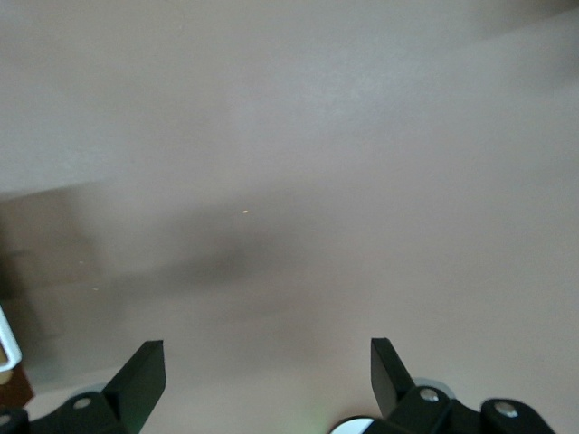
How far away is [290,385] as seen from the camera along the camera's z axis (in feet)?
2.210

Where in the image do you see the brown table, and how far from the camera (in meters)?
(298,154), 0.571 meters

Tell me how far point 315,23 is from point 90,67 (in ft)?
1.173

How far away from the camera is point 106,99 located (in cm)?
55.8

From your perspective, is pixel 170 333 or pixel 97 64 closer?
pixel 97 64

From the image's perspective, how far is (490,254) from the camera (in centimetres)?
60.2

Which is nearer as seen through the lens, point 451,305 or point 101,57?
point 101,57

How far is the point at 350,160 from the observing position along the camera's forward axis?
57.1 centimetres

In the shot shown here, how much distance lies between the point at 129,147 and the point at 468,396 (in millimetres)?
770

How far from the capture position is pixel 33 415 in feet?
2.312

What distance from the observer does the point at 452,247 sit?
60.1cm

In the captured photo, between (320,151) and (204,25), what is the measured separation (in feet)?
0.856

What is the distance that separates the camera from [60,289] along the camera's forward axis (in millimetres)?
637

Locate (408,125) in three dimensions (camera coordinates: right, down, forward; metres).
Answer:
(0.186, -0.149, 0.556)

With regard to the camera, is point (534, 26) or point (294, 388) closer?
point (534, 26)

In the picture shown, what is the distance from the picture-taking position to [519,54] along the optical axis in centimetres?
52.8

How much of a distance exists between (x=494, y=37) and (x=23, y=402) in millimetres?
907

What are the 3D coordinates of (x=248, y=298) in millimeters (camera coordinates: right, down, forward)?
(-79, 145, 633)
